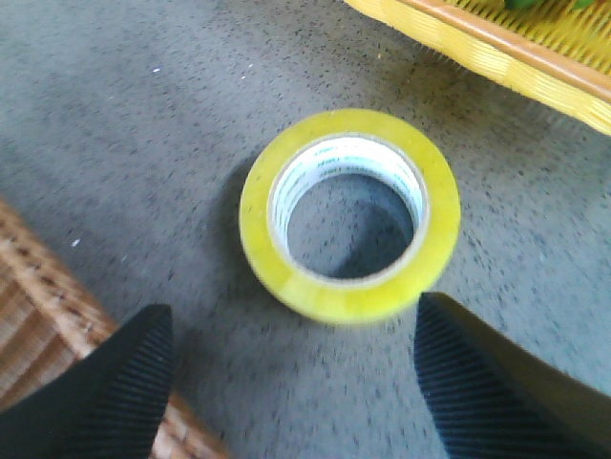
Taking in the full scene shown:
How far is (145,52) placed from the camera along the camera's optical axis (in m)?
0.356

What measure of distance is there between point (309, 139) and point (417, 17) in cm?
9.7

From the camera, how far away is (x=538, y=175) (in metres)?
0.274

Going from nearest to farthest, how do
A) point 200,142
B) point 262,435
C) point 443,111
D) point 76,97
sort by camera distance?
point 262,435 < point 443,111 < point 200,142 < point 76,97

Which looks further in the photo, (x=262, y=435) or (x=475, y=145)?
(x=475, y=145)

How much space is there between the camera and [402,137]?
0.835 ft

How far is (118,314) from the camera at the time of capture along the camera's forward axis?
0.280m

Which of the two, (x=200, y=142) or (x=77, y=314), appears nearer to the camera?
(x=77, y=314)

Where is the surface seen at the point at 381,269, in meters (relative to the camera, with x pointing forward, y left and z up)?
(0.274, -0.044, -0.036)

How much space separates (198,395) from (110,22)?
0.288m

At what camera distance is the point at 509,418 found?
0.245 ft

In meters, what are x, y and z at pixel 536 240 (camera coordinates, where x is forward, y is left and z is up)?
(0.262, -0.128, -0.018)

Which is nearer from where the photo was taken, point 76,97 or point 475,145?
point 475,145

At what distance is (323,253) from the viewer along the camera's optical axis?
283mm

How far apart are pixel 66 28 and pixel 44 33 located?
0.061 ft

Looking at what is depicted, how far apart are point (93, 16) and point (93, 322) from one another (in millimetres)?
267

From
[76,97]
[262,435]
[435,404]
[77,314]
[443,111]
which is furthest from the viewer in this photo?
[76,97]

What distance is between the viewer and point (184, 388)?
0.263 metres

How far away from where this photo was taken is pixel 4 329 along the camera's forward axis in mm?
278

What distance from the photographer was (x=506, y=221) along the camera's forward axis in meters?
0.268

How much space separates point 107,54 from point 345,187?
215mm

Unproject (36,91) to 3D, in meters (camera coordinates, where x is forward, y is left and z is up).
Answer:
(0.358, 0.204, 0.088)

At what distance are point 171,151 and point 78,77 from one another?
0.343 ft
